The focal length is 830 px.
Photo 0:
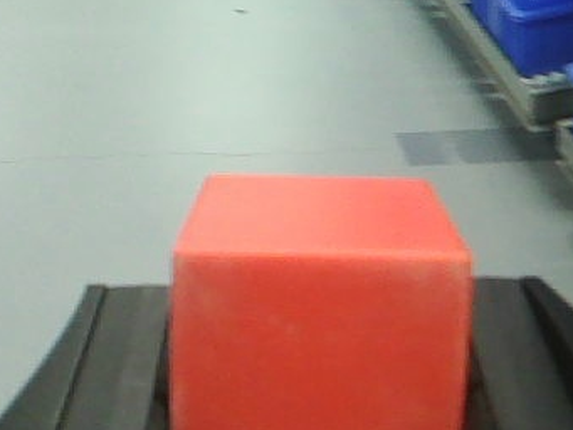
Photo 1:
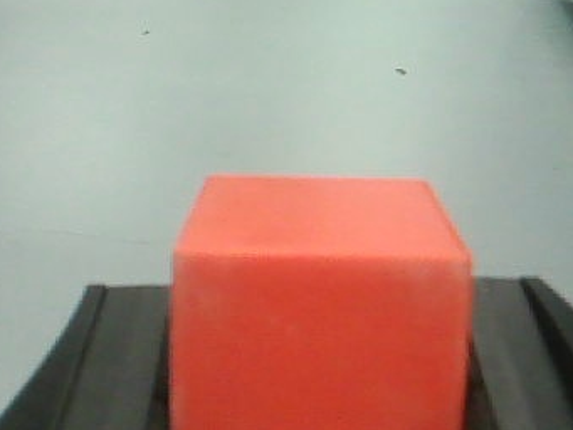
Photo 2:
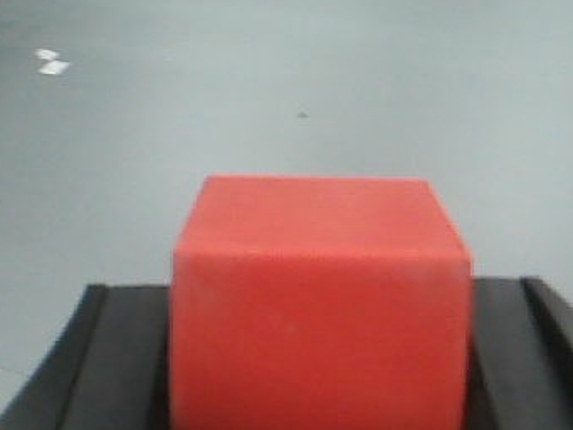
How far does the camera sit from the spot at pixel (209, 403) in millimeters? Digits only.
107
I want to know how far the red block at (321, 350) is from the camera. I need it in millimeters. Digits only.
102
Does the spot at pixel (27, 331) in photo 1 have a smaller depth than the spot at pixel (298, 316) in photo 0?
no
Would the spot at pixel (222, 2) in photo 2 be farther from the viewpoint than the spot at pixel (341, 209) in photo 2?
yes
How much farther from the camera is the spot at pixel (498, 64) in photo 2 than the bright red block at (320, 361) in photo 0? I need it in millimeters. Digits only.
1988
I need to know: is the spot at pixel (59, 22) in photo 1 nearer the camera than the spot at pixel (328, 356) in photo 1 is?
no
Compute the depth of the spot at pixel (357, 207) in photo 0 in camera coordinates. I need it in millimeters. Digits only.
109
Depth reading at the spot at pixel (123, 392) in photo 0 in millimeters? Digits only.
99
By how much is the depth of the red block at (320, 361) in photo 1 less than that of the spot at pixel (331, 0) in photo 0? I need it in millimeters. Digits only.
2380
